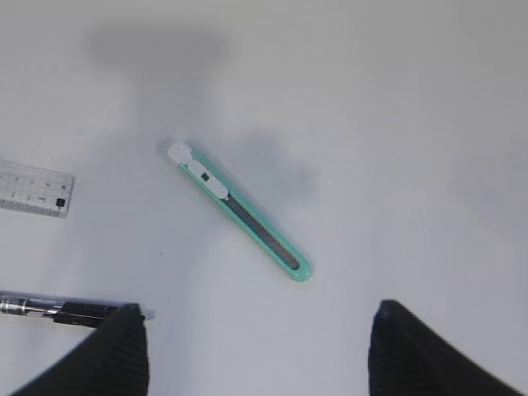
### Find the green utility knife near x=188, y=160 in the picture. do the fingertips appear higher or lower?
lower

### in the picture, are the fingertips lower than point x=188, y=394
no

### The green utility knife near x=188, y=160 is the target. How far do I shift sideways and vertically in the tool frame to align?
4.2 cm to the left / 2.6 cm down

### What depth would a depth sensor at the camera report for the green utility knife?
32.1 cm

